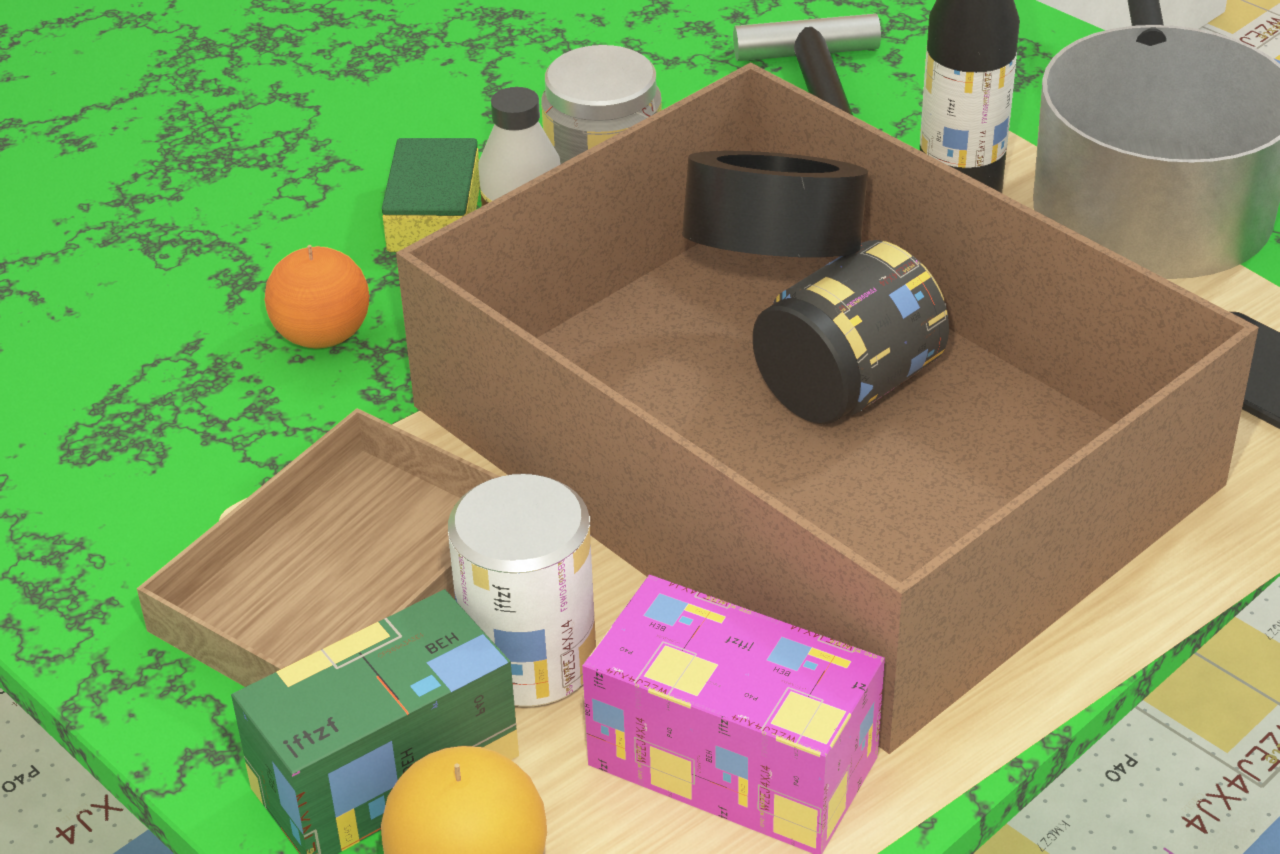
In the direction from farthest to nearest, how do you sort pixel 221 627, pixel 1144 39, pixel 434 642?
pixel 1144 39 > pixel 221 627 > pixel 434 642

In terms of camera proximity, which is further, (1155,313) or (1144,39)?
(1144,39)

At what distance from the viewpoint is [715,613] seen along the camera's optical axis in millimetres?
1132

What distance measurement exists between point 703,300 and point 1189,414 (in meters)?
0.36

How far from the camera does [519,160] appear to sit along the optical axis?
4.505 ft

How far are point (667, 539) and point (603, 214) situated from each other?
0.28m

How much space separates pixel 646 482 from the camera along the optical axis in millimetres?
1215

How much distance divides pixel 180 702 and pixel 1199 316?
61.2 centimetres

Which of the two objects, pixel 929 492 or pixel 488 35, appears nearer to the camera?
pixel 929 492

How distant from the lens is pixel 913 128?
1.61 metres

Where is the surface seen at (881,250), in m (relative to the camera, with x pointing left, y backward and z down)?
(-0.148, -1.347, -0.108)

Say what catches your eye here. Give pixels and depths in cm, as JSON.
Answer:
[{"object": "box", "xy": [371, 719], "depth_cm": 108.8}, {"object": "jar", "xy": [851, 332], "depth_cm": 130.5}]

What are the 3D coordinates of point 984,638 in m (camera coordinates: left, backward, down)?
(-0.184, -1.174, 0.113)

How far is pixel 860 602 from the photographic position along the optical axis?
3.649 ft

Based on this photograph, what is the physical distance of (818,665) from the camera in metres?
1.10

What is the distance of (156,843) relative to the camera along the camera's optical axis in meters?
1.99

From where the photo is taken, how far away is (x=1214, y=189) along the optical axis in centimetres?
141.9

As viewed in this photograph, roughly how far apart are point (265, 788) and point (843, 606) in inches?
12.20
